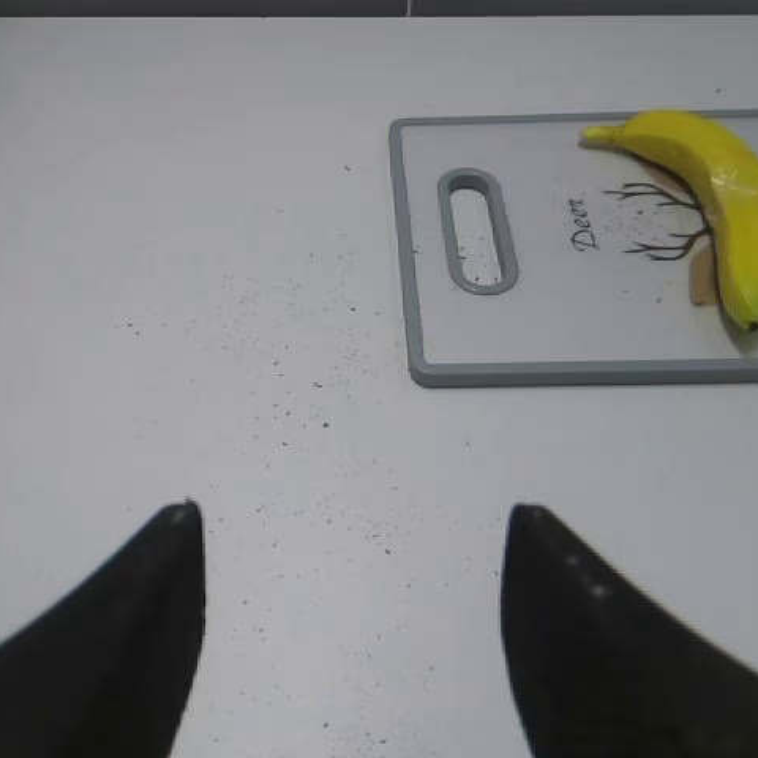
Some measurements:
Q: How far do the fingertips need to slide left or right to match up with the banana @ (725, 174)?
A: 0.217 metres right to line up with the banana.
Q: Along the approach direction, how far is the banana past the fingertips?
A: Around 0.357 metres to go.
Q: Up or down, and how much, to bring the fingers in line with the banana in the wrist camera picture?
A: Just 0.012 metres up.
